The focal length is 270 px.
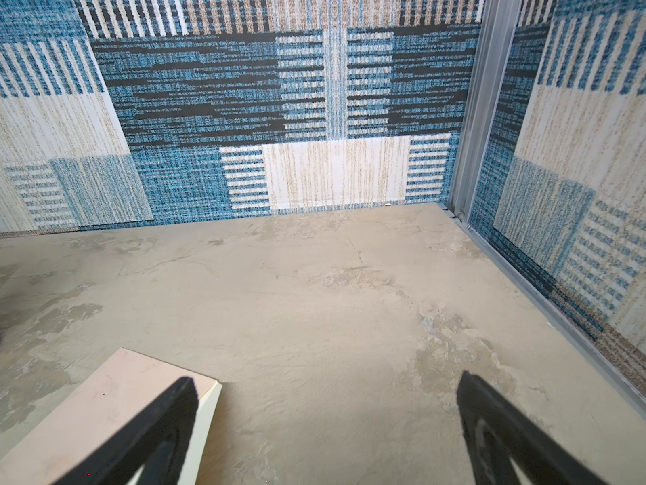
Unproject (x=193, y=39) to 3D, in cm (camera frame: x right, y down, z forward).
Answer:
(-18.1, -26.6, 38.3)

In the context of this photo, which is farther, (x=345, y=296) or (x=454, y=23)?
(x=454, y=23)

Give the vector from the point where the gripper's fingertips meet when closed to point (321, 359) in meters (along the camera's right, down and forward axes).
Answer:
(-0.002, 0.048, 0.151)

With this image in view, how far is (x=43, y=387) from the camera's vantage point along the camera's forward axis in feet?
0.781

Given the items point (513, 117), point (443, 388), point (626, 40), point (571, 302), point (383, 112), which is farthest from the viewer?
point (383, 112)

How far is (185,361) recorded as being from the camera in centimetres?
25.1

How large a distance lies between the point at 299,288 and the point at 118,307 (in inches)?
7.97

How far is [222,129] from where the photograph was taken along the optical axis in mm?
441

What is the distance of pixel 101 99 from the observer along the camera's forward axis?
41.0 cm

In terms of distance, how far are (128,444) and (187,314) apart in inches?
9.95

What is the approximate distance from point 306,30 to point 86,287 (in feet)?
1.407

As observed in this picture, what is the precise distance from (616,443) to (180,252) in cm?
46.7

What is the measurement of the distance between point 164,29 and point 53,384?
0.409 meters

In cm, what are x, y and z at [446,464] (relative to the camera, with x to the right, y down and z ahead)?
(8.1, 13.6, 17.9)

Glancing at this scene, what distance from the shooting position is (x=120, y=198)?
1.576ft

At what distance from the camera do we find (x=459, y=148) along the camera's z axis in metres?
0.472

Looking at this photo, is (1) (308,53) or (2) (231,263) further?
(1) (308,53)

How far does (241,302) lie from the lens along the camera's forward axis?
307 mm

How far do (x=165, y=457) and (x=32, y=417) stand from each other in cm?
23.5

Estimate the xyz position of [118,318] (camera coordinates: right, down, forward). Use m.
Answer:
(-0.219, 0.076, 0.298)

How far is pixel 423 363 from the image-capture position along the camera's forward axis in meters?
0.237

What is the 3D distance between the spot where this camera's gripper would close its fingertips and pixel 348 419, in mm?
133

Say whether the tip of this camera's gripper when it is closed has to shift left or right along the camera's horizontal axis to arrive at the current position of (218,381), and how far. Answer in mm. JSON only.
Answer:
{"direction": "left", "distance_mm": 89}

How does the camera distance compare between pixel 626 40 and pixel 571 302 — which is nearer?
pixel 626 40

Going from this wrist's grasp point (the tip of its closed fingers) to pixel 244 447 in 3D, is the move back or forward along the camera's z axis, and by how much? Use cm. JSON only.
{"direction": "forward", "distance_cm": 9.9}

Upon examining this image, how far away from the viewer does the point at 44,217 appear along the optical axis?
0.483 meters

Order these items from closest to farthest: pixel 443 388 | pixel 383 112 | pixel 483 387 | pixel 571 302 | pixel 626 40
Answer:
pixel 483 387 < pixel 443 388 < pixel 626 40 < pixel 571 302 < pixel 383 112
